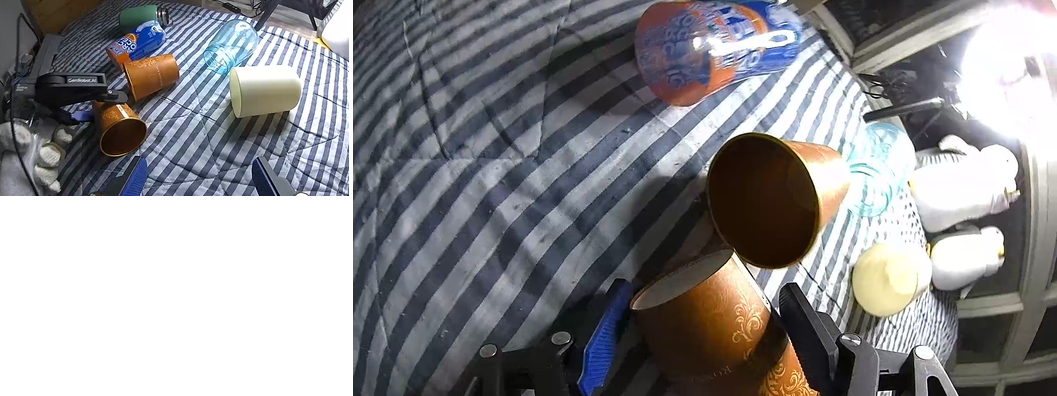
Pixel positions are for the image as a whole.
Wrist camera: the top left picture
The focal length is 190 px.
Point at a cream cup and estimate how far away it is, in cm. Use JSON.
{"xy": [265, 92], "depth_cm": 24.3}
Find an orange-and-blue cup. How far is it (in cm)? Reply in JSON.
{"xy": [136, 44], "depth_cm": 35.3}
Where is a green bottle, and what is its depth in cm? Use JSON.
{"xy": [143, 17], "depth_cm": 42.0}
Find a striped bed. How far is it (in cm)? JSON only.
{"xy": [228, 188], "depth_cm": 23.0}
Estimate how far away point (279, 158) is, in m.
0.24
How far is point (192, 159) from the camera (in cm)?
25.8
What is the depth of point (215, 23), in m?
0.46
